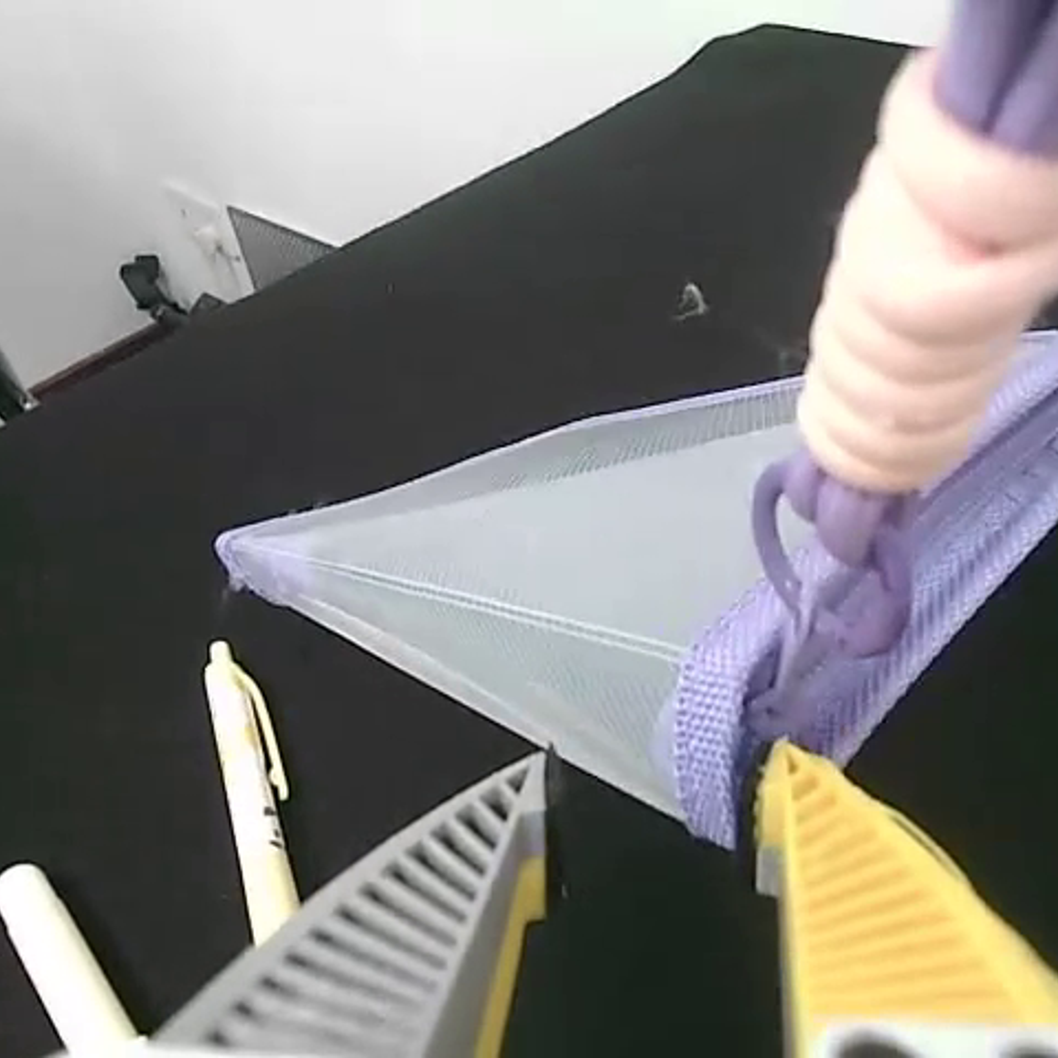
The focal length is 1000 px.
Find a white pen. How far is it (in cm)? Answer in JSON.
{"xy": [232, 695], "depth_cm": 26.8}
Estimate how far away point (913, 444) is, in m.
0.09
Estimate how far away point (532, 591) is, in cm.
25.4
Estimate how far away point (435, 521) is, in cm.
28.0
